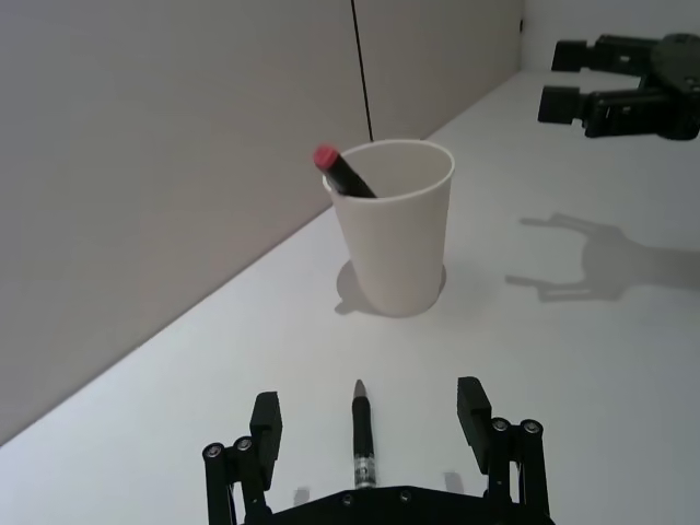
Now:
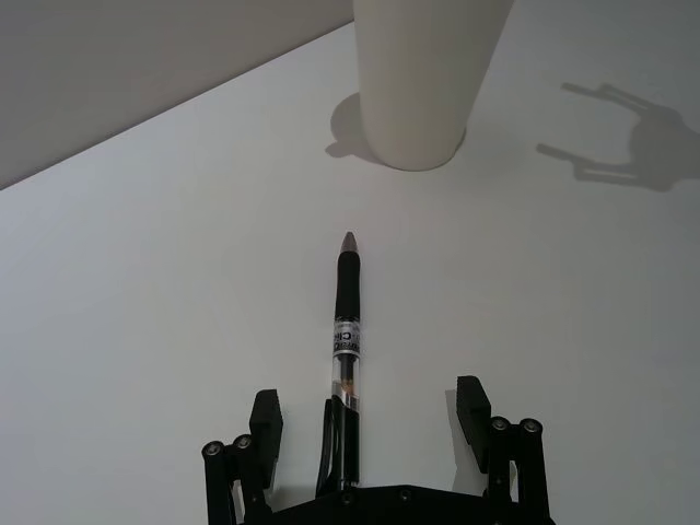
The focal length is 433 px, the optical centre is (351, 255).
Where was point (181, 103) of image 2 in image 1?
[218, 288]
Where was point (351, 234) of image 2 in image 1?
[360, 381]
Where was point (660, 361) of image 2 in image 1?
[635, 455]
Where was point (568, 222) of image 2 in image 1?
[539, 340]
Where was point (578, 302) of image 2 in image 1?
[556, 410]
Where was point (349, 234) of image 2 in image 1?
[359, 381]
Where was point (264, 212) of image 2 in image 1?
[290, 370]
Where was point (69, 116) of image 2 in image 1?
[139, 317]
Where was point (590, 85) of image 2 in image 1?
[542, 217]
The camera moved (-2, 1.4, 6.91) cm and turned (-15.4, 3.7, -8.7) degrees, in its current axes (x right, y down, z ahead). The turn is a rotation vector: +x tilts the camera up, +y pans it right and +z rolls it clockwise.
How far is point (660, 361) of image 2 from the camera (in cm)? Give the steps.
In image 1: (635, 455)
Lens distortion: small
Without the rotation = (635, 455) rotated by (15.4, -3.7, 8.7) degrees = (553, 355)
Shift in x = 553 − 660 = -107 px
Pixels from centre = 553 − 351 = 202 px
Depth = (focal length × move right − pixels from centre × move ahead) ÷ shift = (433 × (-2) − 202 × 6.91) ÷ (-107) = (-866 − 1395.82) ÷ (-107) = -2261.82 ÷ (-107) = 21.1 cm
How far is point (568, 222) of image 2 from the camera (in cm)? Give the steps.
In image 1: (539, 340)
Lens distortion: small
Without the rotation = (539, 340) rotated by (15.4, -3.7, 8.7) degrees = (497, 246)
Shift in x = 497 − 568 = -71 px
Pixels from centre = 497 − 351 = 146 px
Depth = (focal length × move right − pixels from centre × move ahead) ÷ shift = (433 × (-2) − 146 × 6.91) ÷ (-71) = (-866 − 1008.86) ÷ (-71) = -1874.86 ÷ (-71) = 26.4 cm
